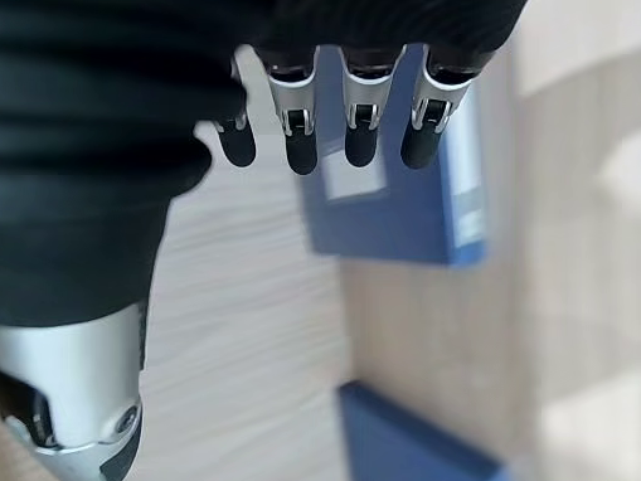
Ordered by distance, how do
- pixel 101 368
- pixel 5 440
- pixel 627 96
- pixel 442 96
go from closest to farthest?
pixel 101 368 < pixel 442 96 < pixel 627 96 < pixel 5 440

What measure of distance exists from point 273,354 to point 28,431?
438mm

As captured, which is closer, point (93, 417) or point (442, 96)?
point (93, 417)

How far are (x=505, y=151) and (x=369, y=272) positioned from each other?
206 millimetres

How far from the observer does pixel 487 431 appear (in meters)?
0.389

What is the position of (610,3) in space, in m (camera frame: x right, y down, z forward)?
(0.165, -0.136, 0.248)

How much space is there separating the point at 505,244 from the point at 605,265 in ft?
0.218

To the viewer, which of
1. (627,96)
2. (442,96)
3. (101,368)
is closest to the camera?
(101,368)

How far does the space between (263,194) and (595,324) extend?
1.086 ft

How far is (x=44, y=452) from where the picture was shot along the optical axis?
6.4 cm

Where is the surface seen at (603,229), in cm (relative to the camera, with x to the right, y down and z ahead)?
(18.2, -0.6, 27.8)

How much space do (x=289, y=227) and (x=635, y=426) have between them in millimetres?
355

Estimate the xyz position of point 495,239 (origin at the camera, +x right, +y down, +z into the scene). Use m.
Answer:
(0.141, 0.000, 0.339)

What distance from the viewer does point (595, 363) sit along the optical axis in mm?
300

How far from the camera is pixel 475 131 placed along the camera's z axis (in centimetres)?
32.3

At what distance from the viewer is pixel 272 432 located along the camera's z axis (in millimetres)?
484

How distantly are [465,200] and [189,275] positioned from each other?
11.03 inches

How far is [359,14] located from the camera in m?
0.076

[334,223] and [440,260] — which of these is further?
[334,223]

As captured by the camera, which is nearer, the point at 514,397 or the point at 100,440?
the point at 100,440

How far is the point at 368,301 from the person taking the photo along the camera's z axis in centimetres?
49.1

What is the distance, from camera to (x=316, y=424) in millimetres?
521

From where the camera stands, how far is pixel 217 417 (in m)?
0.437
